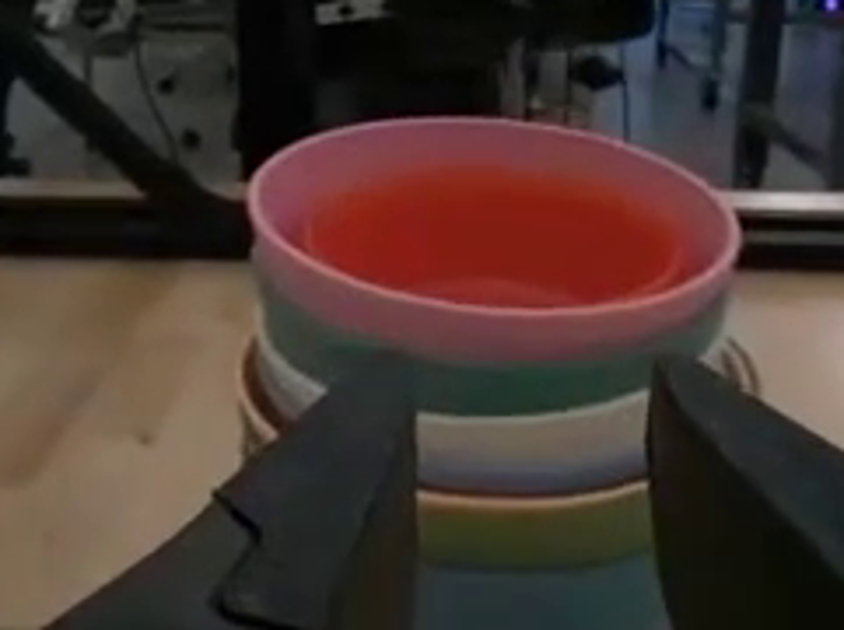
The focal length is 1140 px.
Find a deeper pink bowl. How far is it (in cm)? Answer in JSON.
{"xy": [450, 330], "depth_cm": 28.9}
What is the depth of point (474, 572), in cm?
31.3
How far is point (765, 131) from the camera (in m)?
2.79
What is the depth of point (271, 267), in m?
0.32
